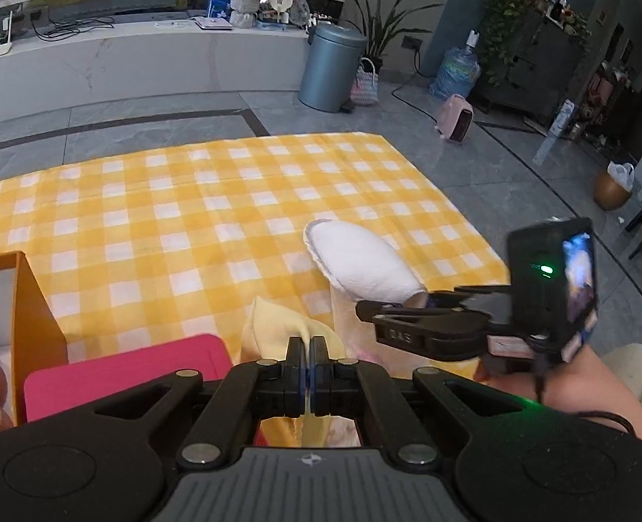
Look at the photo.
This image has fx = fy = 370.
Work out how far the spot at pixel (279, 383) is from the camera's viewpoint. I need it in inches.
Approximately 3.8 in
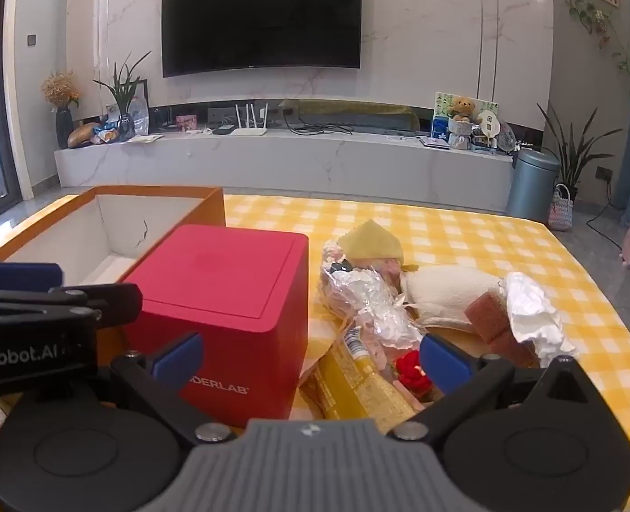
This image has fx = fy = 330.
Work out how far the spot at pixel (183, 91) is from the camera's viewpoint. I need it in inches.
Approximately 74.1 in
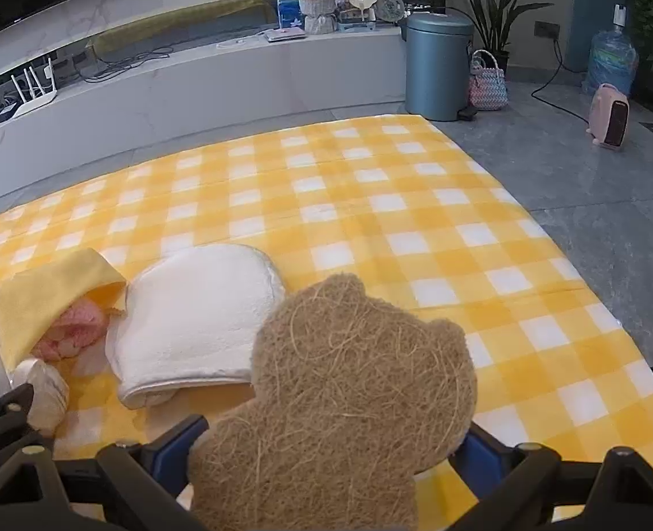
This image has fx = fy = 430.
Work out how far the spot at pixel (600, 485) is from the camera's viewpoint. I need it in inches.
Approximately 2.4 in
